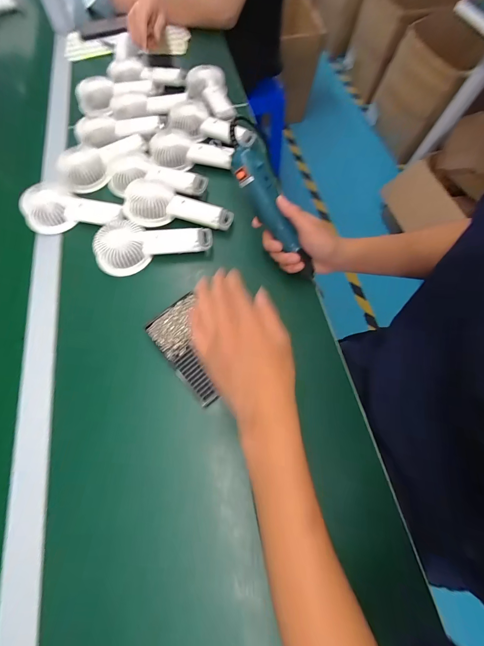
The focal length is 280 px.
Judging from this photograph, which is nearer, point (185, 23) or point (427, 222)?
point (185, 23)

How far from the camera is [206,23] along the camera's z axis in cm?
63.1

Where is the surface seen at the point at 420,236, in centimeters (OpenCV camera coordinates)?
(24.7, -12.6, 40.4)

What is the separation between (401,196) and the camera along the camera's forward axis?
3.809 ft

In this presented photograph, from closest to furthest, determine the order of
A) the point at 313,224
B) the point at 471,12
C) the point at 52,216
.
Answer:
the point at 313,224
the point at 52,216
the point at 471,12

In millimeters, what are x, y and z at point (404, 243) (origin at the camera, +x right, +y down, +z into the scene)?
(228, -118, 410)

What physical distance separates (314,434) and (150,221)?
0.403 m

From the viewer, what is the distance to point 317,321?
0.451 meters

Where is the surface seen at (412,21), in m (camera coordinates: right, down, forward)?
(0.731, -1.308, 1.135)

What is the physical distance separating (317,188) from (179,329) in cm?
132.6

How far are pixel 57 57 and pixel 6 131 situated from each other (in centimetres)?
57.4

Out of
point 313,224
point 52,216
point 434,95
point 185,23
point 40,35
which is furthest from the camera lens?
point 434,95

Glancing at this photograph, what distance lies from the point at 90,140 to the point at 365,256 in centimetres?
53.9

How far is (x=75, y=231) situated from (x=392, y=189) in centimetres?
123.3

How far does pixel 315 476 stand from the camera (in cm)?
36.4

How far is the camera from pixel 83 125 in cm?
47.8

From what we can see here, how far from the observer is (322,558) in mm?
243

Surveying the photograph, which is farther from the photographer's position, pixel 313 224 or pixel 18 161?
pixel 18 161

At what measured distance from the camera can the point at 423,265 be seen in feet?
1.385

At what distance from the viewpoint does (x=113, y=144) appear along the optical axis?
46.4cm

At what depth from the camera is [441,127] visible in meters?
0.981

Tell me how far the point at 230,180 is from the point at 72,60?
1.782 ft
